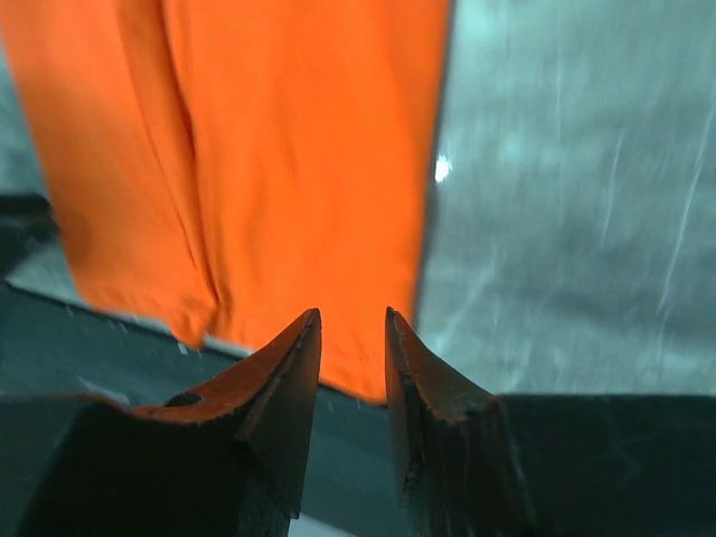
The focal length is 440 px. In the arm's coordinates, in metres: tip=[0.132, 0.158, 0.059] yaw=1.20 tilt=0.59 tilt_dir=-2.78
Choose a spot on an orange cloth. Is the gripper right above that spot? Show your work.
Orange cloth: at (235, 148)
Going straight down, the gripper lands at: (401, 264)
Gap right in the picture ≈ -0.079 m
Gap up in the picture ≈ 0.043 m
Picture right, in the arm's axes = (cos(yaw), sin(yaw)) = (cos(1.20), sin(1.20)) = (0.362, 0.932)
Picture up, in the arm's axes = (-sin(yaw), cos(yaw)) = (-0.932, 0.362)
Move = gap right · picture right + gap up · picture up = -0.079 · (0.362, 0.932) + 0.043 · (-0.932, 0.362) = (-0.069, -0.058) m
Target = tip + move = (0.132, 0.158) + (-0.069, -0.058) = (0.063, 0.100) m
Length of the move = √((-0.069)² + (-0.058)²) = 0.090 m
Lined up (within 0.02 m)? 0.090 ≥ 0.02, so no
